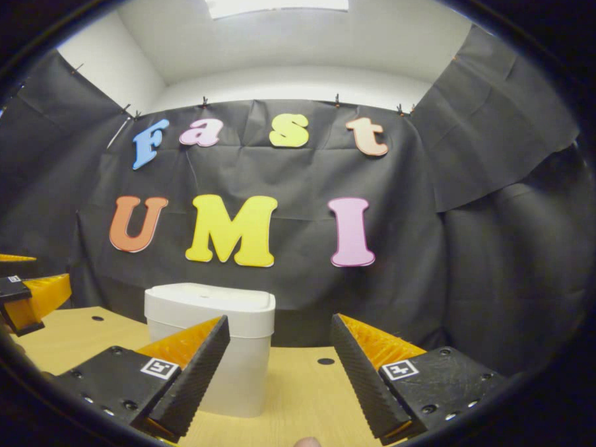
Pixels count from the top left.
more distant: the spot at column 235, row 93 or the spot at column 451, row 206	the spot at column 235, row 93
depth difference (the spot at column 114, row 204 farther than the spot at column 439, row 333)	13.5 cm
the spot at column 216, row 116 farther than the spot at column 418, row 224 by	23.3 cm
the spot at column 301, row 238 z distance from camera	79.9 cm
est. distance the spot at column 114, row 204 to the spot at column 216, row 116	80.6 cm
